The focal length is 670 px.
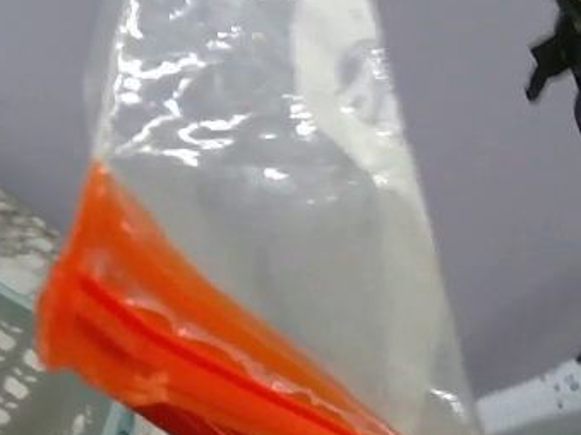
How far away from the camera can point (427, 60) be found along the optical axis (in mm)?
752

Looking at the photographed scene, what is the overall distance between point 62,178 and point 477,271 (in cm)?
52.4

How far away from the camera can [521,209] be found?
0.784 meters

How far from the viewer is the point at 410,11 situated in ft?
2.425

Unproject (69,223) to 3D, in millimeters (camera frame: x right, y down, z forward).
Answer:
(-261, 9, 807)

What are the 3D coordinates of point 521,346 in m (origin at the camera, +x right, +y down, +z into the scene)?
(0.296, 0.165, 0.835)

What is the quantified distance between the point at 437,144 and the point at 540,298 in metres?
0.233

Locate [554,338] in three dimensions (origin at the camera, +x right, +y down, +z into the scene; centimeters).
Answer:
(33.4, 15.2, 82.6)

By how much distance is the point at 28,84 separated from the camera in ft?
2.699

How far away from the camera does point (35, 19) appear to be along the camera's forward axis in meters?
0.800

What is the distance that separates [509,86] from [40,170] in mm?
564

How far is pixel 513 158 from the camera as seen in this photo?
769 mm

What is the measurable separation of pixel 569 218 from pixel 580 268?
65mm

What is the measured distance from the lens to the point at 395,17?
74.4 centimetres

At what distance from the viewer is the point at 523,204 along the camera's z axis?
782 mm

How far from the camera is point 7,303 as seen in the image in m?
0.384
